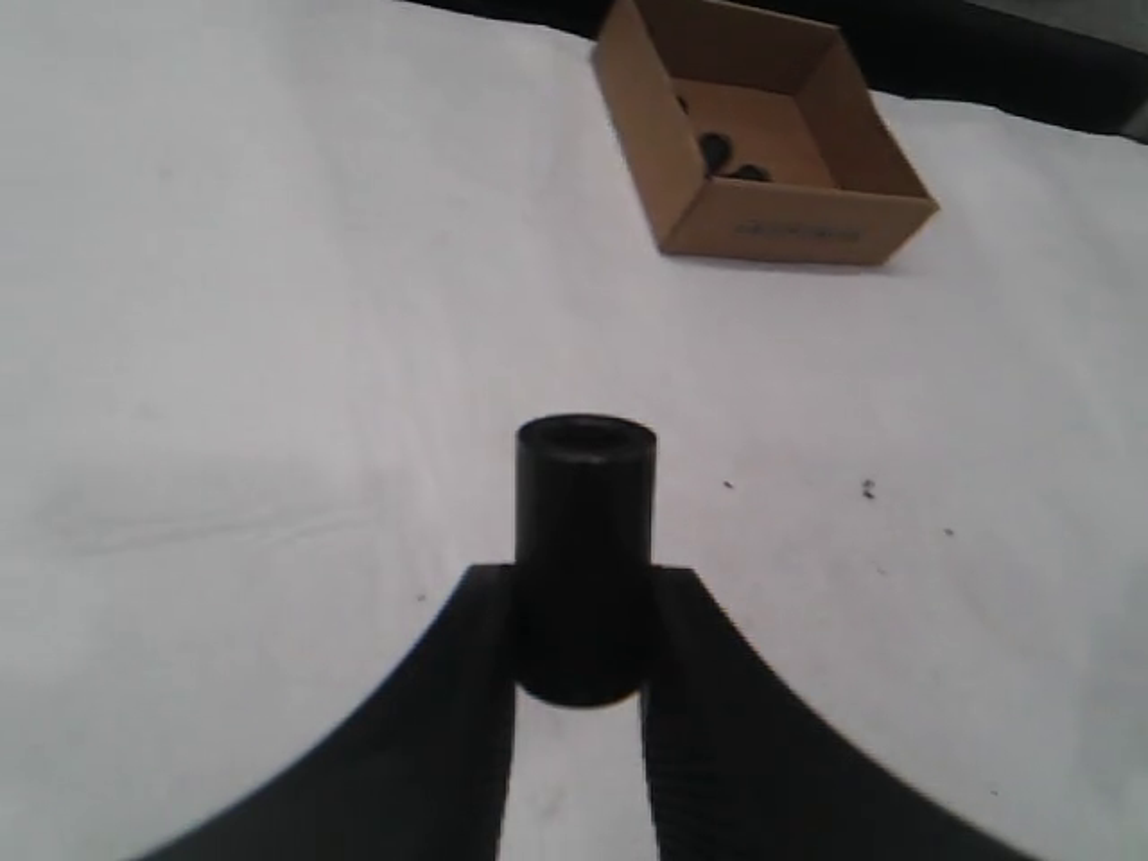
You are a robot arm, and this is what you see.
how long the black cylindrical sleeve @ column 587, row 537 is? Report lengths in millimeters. Probably 39 millimeters.
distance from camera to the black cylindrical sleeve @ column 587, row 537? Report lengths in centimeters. The camera is 10.8 centimeters from the black cylindrical sleeve @ column 587, row 537.
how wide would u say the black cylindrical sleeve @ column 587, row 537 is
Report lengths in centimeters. About 1.7 centimeters across.
